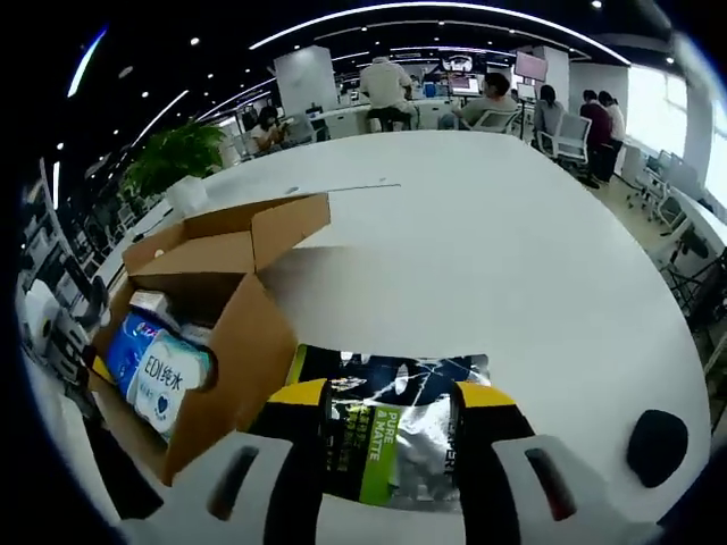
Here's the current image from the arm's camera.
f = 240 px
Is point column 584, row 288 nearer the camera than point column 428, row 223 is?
Yes.
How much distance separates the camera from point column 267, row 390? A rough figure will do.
Approximately 15cm.
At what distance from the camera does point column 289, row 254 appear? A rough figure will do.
Depth: 31cm.
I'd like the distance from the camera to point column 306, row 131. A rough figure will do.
The camera is 267cm from point column 306, row 131.
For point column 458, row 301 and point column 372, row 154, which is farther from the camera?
Point column 372, row 154, I'd say.
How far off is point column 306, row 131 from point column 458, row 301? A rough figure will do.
It's about 334cm.
